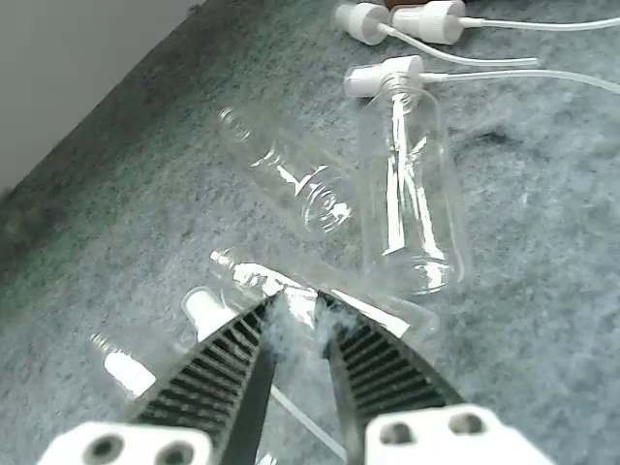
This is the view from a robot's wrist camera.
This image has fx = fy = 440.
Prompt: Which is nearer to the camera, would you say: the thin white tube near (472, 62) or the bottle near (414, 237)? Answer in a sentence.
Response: Comparing the thin white tube near (472, 62) with the bottle near (414, 237), the nearer to the camera is the bottle.

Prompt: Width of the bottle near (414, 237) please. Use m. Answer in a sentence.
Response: The physical width of the bottle near (414, 237) comes out to 0.049 m.

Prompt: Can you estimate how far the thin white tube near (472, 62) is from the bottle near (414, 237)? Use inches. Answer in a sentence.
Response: The 3D distance between the bottle near (414, 237) and the thin white tube near (472, 62) comes to 4.3 in.

